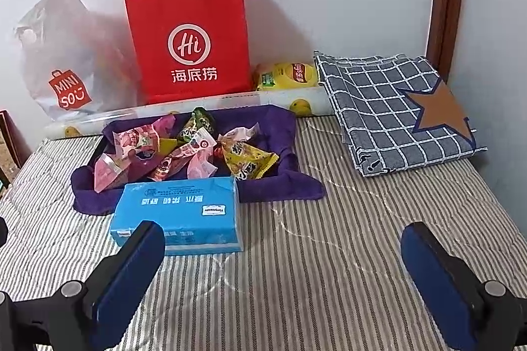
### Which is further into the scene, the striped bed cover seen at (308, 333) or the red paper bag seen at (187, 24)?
red paper bag

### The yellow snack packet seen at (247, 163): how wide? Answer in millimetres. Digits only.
67

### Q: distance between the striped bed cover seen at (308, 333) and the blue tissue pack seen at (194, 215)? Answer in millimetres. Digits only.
179

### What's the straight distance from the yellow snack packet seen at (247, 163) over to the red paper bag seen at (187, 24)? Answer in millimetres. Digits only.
293

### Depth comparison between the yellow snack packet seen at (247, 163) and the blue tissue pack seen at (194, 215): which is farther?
yellow snack packet

